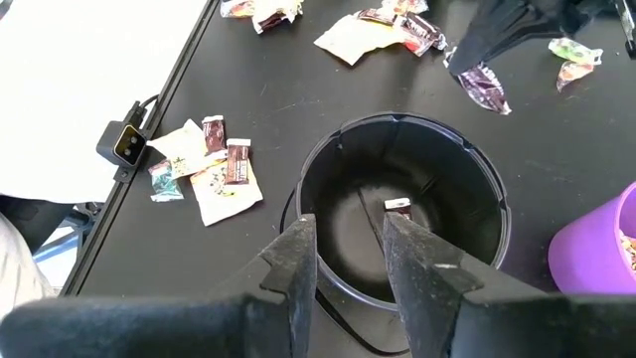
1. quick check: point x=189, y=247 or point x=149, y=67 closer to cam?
point x=189, y=247
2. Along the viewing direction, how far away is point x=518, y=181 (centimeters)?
41.9 cm
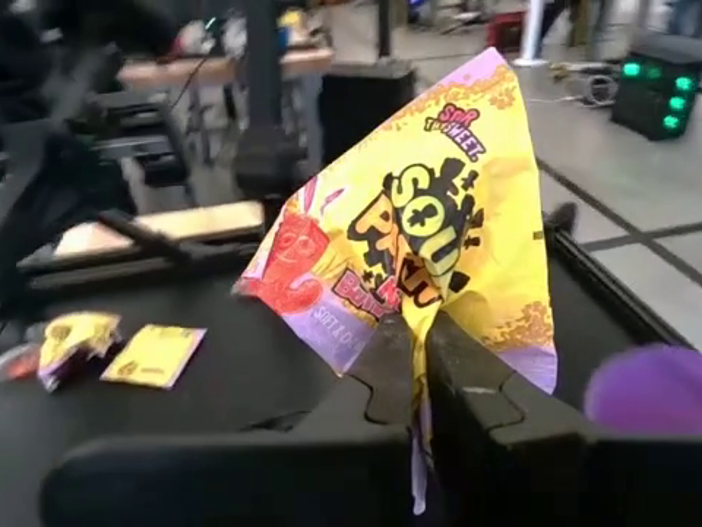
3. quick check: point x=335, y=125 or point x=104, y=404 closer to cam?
point x=104, y=404
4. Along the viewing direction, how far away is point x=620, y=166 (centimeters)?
275.4 cm
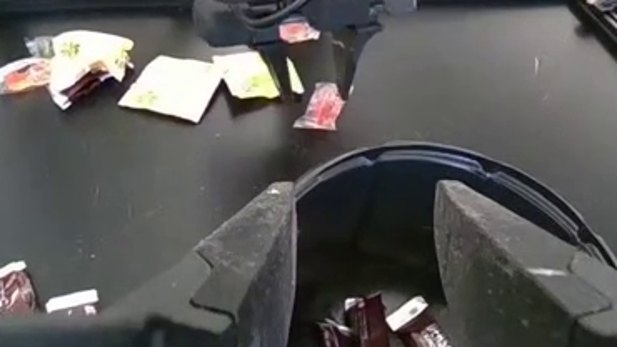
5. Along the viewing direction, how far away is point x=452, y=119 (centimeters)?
53.3 cm
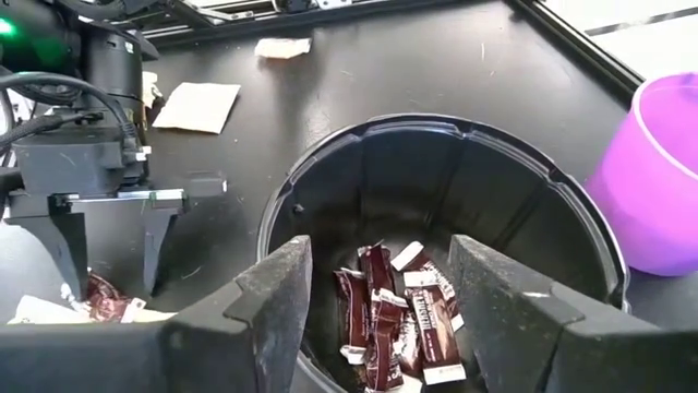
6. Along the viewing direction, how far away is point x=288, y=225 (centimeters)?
20.7 cm
